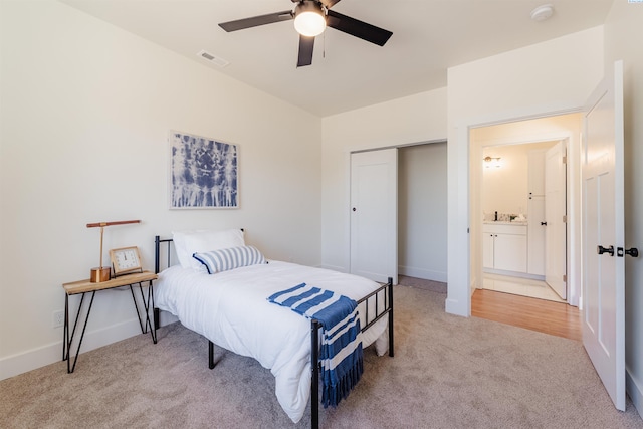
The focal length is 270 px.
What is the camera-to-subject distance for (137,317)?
8.43 feet

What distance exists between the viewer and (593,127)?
2.00 m

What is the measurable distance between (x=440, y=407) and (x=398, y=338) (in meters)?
0.87

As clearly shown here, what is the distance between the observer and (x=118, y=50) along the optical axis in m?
2.42

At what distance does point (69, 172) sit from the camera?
217 centimetres

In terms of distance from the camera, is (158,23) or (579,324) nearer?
(158,23)

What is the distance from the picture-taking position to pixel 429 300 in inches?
139

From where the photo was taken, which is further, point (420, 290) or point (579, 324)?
point (420, 290)

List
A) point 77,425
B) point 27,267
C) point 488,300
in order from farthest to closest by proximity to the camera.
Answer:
point 488,300
point 27,267
point 77,425

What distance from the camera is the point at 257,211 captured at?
3707mm

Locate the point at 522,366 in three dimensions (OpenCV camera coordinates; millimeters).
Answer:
(1536, 1157, 2059)

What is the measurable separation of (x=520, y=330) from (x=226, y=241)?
3098 mm

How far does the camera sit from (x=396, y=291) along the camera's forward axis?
3.90 m

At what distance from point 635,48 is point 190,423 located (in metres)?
3.60

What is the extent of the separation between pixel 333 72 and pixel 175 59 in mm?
1705

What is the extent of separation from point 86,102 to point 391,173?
3651 mm

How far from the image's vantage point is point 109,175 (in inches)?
93.5

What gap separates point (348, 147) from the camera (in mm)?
4543

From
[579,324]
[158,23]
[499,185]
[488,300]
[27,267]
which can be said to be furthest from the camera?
[499,185]

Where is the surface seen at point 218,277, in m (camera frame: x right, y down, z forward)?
(-0.86, 0.53, 2.25)

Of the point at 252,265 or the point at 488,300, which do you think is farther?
the point at 488,300

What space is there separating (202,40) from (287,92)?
53.2 inches

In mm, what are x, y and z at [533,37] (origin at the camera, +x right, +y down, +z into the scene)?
(1987, -1654, 2525)
